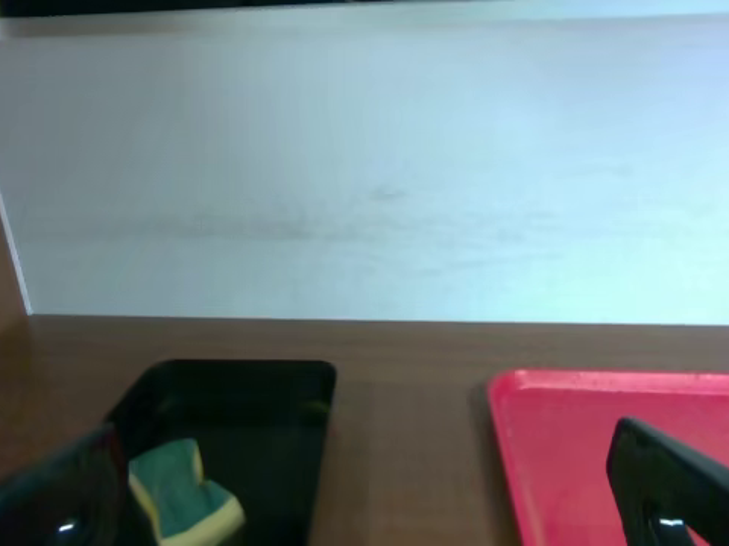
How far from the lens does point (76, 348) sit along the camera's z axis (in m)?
0.63

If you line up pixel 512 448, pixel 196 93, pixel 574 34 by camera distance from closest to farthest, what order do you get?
pixel 512 448, pixel 574 34, pixel 196 93

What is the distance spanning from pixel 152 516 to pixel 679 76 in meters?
0.65

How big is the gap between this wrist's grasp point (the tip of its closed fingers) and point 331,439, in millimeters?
358

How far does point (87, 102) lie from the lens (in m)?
0.62

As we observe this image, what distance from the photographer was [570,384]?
0.50 m

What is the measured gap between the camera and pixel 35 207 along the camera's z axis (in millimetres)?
676

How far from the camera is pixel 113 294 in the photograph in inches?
27.99

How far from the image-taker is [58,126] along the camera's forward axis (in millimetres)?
632

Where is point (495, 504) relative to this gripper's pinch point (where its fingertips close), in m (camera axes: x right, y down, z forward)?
(0.098, 0.138, 0.268)

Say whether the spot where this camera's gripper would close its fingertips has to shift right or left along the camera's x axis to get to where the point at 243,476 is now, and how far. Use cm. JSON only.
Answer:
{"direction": "left", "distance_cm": 9.7}

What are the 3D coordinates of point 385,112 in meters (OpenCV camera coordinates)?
(0.024, -0.189, 0.581)

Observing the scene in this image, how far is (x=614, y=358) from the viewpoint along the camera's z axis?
1.811ft

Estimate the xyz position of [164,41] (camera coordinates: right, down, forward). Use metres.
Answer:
(-0.236, -0.274, 0.581)

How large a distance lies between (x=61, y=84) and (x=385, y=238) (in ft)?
1.47

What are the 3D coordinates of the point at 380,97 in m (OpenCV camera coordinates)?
(0.019, -0.205, 0.576)

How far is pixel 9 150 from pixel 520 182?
66.1 cm

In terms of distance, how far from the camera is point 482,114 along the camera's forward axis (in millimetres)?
569

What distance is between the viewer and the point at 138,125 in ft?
2.03

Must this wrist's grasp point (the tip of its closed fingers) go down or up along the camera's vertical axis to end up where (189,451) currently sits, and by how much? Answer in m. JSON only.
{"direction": "down", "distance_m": 0.104}

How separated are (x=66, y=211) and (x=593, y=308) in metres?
0.72

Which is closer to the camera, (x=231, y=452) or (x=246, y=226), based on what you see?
(x=231, y=452)

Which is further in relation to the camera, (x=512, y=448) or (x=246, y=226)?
(x=246, y=226)

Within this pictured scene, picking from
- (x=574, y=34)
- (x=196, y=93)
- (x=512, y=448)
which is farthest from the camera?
(x=196, y=93)

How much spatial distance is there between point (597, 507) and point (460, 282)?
332mm

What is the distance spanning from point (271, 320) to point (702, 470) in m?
0.64

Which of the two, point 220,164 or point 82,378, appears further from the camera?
point 220,164
